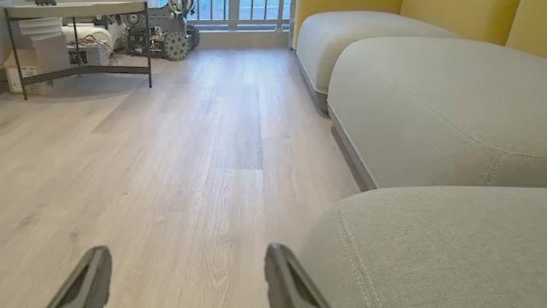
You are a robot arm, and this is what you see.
Out of the point at (x=231, y=82) and the side table @ (x=76, y=9), closest to the camera is the side table @ (x=76, y=9).
The scene depth at the point at (x=160, y=13) is 3.1 meters.
In the real scene, the point at (x=481, y=57) and the side table @ (x=76, y=9) are separated by 1.8 meters, point to point.
In camera coordinates, the point at (x=85, y=68) has a depth of 2.3 meters.
